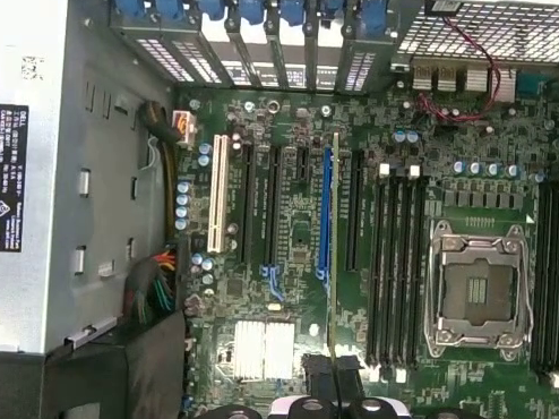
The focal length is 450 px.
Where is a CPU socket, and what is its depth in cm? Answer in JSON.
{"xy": [478, 294], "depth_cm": 33.6}
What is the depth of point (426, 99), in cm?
34.0
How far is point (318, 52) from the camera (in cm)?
25.6
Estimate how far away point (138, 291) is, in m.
0.270
